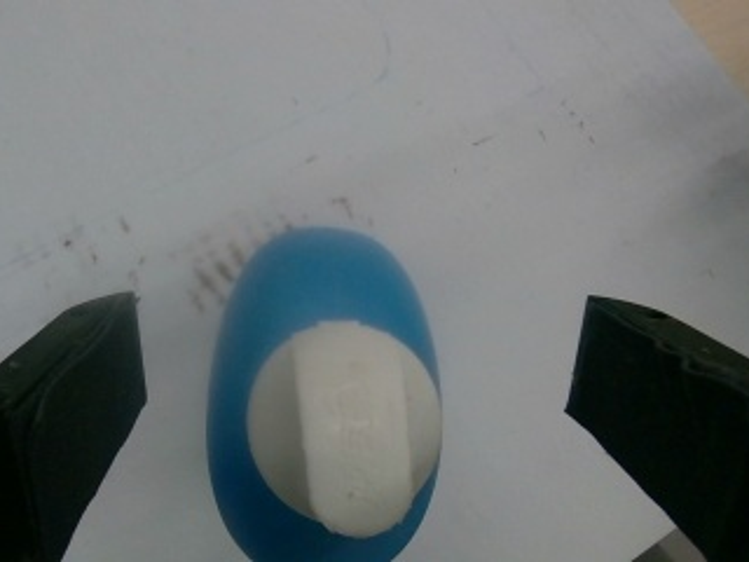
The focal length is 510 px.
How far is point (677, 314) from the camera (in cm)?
29.6
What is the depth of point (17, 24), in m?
0.305
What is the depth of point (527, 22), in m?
0.335
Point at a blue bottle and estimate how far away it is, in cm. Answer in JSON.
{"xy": [324, 394], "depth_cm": 7.8}
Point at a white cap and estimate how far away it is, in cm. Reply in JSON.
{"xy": [342, 422], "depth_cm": 7.6}
